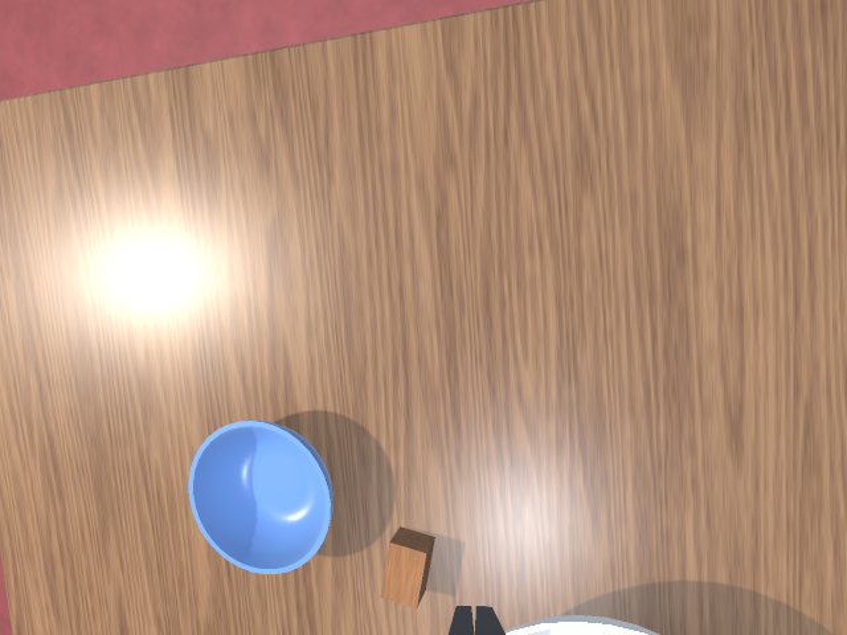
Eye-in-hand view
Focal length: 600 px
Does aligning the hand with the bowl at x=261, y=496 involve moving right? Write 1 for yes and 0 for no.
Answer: 0
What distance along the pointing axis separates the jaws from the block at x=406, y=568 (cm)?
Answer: Roughly 19.4 centimeters.
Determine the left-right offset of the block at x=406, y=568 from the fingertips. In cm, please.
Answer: About 1.9 centimeters to the left, I think.
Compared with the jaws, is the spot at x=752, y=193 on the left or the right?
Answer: Right, no doubt.
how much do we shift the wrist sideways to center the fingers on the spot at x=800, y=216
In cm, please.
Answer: About 16.3 centimeters to the right.
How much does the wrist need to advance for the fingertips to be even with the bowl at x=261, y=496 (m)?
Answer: It's 0.236 meters.
